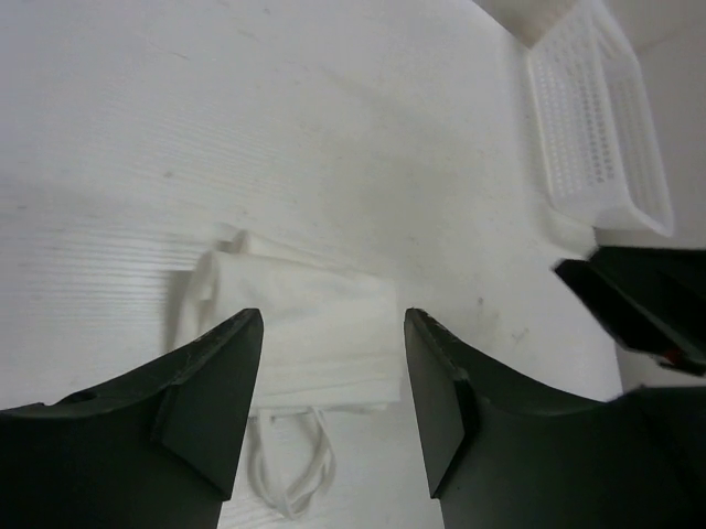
From where the camera stands, is pixel (154, 319) or pixel (383, 342) closer?
pixel (154, 319)
Pixel (355, 104) vs pixel (509, 92), which is nearer the lens?
pixel (355, 104)
More than 5 cm between the camera and pixel (169, 459)? (yes/no)
Yes.
camera to pixel (395, 421) distance pls
Use cm. Number only.
35.0
What's the z-distance of pixel (510, 298) from the camera, in cm? Number only.
50.3
Determine the distance from pixel (395, 421) to pixel (383, 342). Use cm. Number only.
6.5
Distance, pixel (355, 104) to pixel (169, 459), in cm? Number only.
36.8
